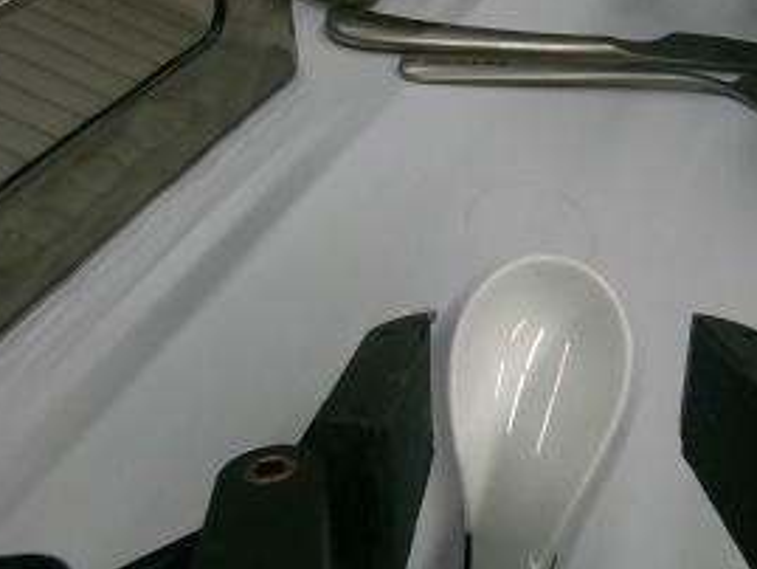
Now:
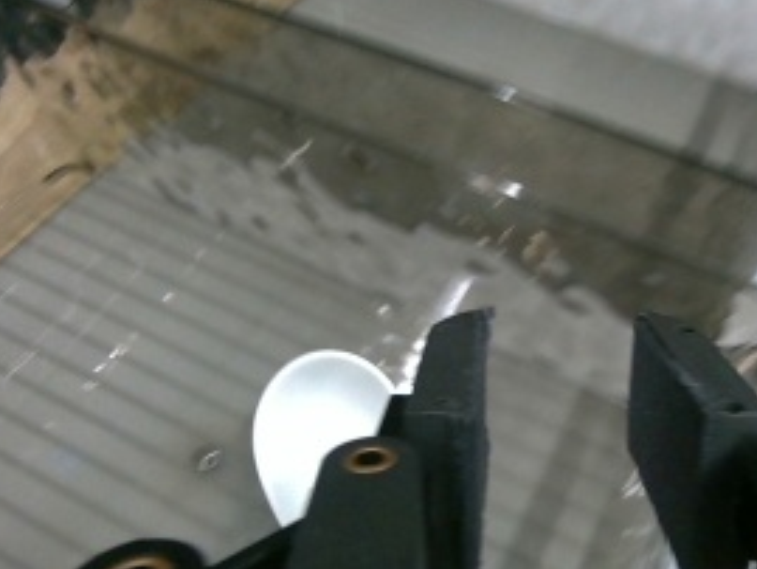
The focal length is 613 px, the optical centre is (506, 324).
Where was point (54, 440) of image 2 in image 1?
out of view
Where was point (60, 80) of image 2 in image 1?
out of view
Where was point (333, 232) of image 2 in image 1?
out of view
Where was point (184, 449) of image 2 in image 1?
out of view
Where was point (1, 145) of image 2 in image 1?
out of view
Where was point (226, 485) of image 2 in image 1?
out of view
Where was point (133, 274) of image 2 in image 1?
out of view
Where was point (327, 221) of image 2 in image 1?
out of view
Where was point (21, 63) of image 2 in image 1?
out of view
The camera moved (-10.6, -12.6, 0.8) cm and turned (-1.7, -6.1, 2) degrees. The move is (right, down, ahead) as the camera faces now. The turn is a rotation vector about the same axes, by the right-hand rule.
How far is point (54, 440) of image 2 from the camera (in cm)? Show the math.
Match in image 1: out of view, so can't triangulate
Depth by eye ≈ 18.5 cm
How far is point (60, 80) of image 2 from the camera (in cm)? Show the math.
Match in image 1: out of view, so can't triangulate
Depth by eye ≈ 20.4 cm
